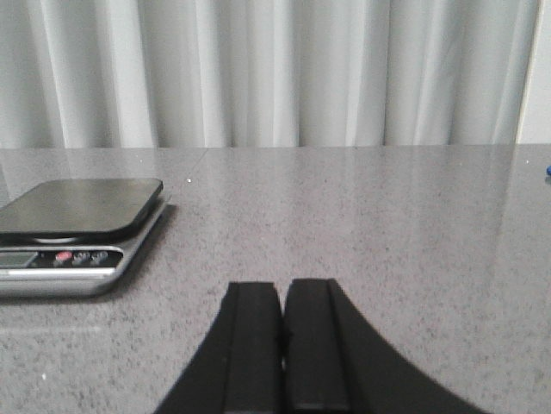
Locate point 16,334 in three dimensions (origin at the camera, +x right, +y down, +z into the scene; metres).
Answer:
(-0.172, 0.092, 0.286)

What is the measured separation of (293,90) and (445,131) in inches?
11.47

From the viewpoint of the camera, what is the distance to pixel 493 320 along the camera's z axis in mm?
292

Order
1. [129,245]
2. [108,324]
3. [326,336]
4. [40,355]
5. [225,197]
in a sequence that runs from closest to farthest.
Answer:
[326,336] → [40,355] → [108,324] → [129,245] → [225,197]

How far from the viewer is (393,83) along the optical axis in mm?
765

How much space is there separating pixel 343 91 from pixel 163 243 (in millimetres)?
483

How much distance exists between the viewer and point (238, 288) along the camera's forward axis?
106mm

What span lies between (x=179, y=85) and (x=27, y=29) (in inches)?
10.62

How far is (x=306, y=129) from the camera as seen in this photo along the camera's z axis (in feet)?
2.609

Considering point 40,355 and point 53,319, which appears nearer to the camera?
point 40,355

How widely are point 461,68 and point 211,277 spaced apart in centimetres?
63.0

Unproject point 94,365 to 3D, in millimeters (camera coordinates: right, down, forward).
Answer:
(-108, 101, 258)

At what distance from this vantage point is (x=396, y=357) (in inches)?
3.06

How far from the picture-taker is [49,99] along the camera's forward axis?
0.788 m

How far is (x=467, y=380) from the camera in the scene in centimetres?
24.2

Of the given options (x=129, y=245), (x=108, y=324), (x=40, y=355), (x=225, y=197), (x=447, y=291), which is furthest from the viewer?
(x=225, y=197)

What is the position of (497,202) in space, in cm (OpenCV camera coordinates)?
(26.4, 0.6, 50.3)

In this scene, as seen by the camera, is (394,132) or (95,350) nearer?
(95,350)

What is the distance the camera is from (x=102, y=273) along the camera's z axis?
0.318 metres

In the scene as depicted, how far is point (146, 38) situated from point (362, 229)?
0.533 metres

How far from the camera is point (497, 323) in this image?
289 millimetres

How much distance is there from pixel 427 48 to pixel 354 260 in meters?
0.504

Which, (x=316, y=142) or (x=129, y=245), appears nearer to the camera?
(x=129, y=245)
